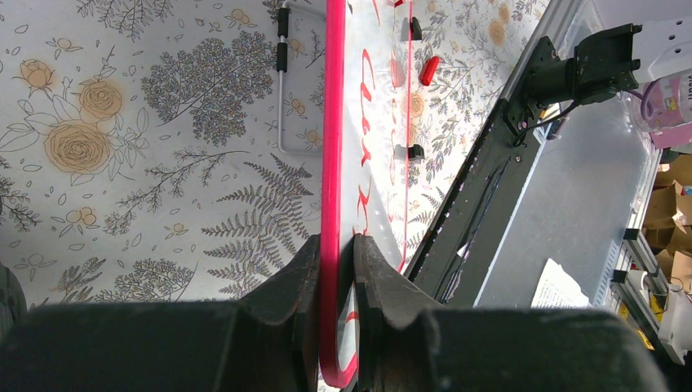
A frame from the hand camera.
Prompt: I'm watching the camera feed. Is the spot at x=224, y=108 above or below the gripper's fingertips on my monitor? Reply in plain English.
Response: The spot at x=224, y=108 appears above the gripper's fingertips in the picture.

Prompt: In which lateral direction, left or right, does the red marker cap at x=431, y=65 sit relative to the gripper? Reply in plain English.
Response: That's right.

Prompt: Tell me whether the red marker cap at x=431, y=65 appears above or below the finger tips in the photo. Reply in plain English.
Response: In the photo, the red marker cap at x=431, y=65 is above the finger tips.

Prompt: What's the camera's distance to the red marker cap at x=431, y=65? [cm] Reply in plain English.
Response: Roughly 45.1 cm.

